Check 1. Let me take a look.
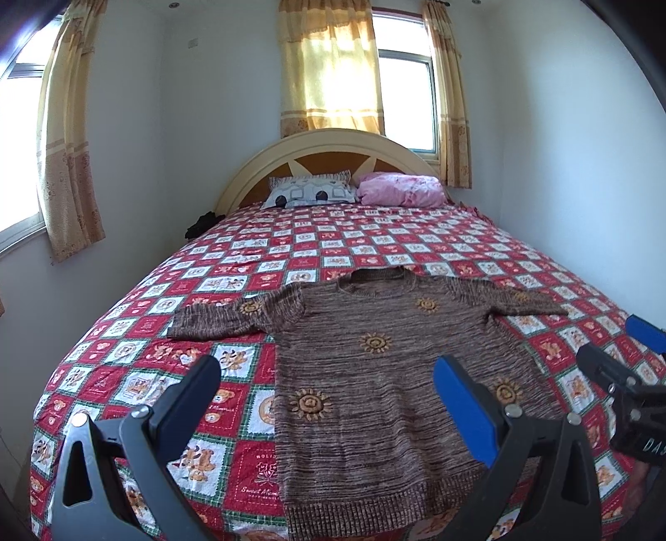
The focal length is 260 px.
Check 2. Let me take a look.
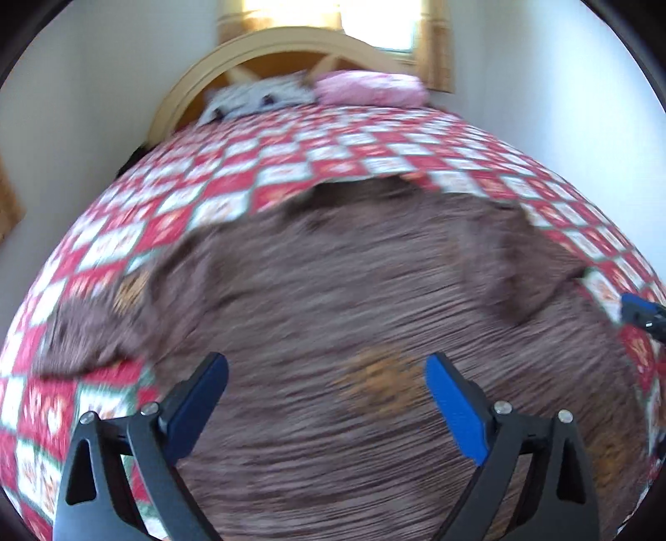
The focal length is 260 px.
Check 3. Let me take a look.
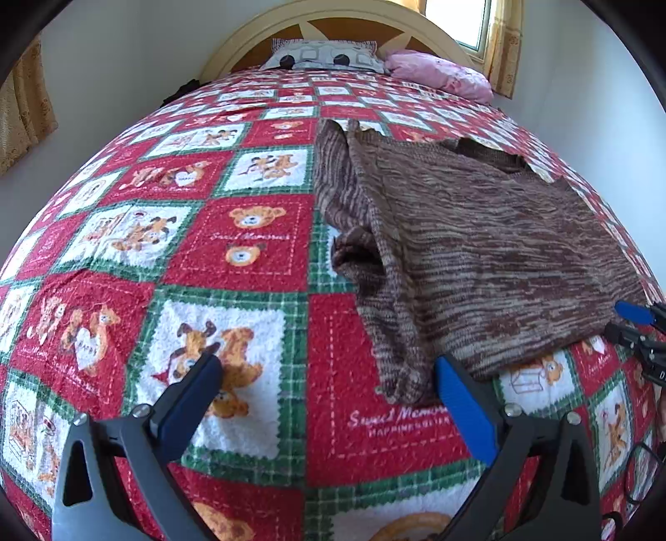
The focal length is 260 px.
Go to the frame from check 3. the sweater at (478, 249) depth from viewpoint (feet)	0.5
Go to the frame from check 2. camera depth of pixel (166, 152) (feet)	2.3
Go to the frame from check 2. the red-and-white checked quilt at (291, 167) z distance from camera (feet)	1.4
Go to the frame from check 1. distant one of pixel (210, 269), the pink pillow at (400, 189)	pink pillow at (400, 189)
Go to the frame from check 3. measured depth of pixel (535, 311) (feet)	0.4
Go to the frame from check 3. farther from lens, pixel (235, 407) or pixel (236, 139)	pixel (236, 139)
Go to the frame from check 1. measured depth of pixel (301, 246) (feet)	2.9
